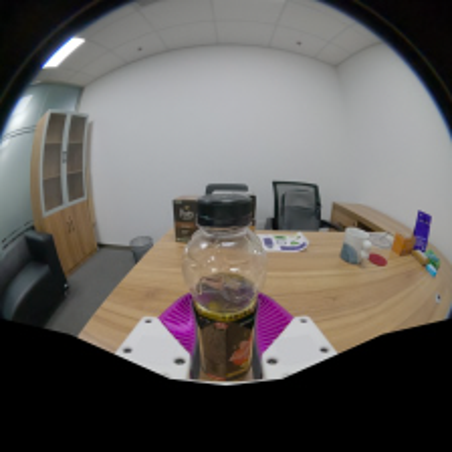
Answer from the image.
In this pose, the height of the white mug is 9 cm.
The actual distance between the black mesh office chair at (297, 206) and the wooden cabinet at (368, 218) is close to 56 cm.
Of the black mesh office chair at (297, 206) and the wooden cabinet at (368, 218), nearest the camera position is the wooden cabinet.
